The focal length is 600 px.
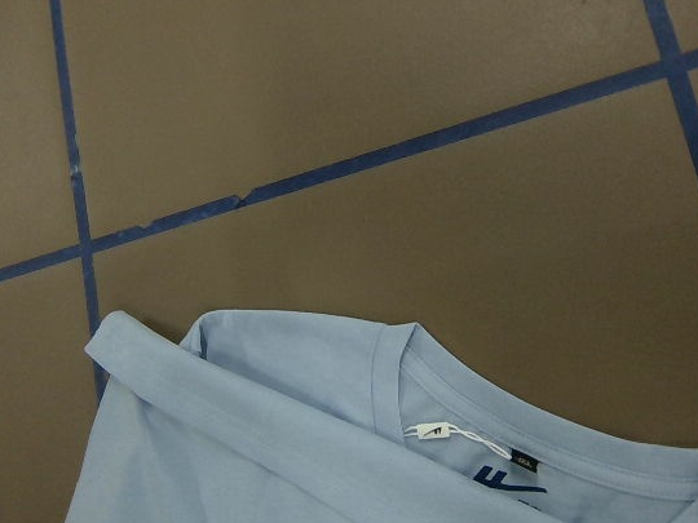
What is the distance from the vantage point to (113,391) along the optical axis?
410 millimetres

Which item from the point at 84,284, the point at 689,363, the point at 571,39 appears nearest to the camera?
the point at 689,363

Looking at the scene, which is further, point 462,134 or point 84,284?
point 84,284

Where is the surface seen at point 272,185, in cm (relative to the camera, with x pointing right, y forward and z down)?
(-4.9, 38.6, -4.9)

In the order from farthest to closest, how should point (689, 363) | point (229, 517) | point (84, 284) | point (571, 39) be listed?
point (84, 284), point (229, 517), point (571, 39), point (689, 363)

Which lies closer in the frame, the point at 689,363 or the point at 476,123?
the point at 689,363

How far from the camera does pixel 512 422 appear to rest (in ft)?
1.046

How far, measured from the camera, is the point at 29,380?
0.438 metres

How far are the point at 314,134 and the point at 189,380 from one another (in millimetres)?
174

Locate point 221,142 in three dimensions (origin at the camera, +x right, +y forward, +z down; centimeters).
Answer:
(-8.5, 40.2, -8.0)

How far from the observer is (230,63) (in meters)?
0.407

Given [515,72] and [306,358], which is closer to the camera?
[515,72]

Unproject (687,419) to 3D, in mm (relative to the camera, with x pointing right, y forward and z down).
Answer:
(167, 292, 78)

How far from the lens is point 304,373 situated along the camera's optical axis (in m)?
0.363

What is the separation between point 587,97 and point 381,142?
11.9cm

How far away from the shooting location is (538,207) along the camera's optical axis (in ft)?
1.072

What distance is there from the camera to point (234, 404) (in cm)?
37.1

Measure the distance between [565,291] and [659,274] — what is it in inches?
1.85

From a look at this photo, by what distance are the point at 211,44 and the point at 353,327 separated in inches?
8.71

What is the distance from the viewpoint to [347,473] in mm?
346

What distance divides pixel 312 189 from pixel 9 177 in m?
0.256

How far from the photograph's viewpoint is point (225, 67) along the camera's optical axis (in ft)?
1.338

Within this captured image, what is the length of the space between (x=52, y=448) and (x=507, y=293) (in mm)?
330
